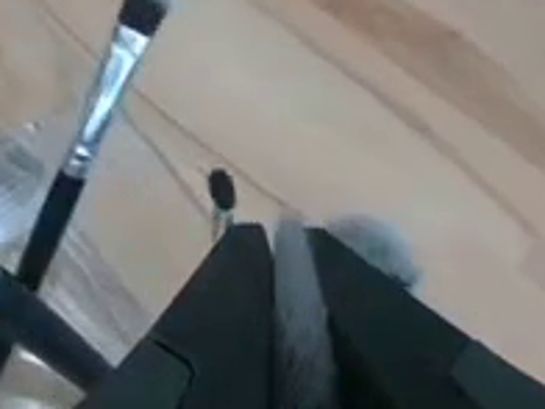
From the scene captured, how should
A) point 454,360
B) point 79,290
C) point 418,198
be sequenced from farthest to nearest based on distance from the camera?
point 418,198 > point 79,290 > point 454,360

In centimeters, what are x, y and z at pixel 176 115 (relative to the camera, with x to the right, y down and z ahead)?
(-3.3, -3.1, 30.7)

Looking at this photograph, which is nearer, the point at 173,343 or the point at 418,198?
the point at 173,343

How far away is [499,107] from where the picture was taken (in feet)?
1.142

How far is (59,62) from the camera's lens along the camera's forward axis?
30.1 centimetres

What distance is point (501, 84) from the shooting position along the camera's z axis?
35.2cm

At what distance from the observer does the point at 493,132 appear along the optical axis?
34.3 cm

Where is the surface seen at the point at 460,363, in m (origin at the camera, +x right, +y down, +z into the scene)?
(0.014, 0.012, 0.074)

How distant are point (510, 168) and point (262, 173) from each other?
0.095 metres

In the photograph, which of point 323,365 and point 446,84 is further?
point 446,84

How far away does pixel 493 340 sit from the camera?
0.313 m

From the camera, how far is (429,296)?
1.022 feet

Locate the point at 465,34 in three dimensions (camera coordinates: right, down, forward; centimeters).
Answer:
(7.5, -6.7, 35.7)

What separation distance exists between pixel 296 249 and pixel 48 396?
18.2cm

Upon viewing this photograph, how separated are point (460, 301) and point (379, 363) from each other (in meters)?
0.247

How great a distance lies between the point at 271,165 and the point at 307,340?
224 millimetres

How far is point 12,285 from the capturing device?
213 mm

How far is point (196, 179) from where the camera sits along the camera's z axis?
0.988 ft

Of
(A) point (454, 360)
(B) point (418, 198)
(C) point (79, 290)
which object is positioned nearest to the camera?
(A) point (454, 360)

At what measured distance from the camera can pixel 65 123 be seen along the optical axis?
0.294 m

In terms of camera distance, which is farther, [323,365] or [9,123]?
[9,123]

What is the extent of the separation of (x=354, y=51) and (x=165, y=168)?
0.090 m

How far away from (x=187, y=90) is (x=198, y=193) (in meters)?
0.038
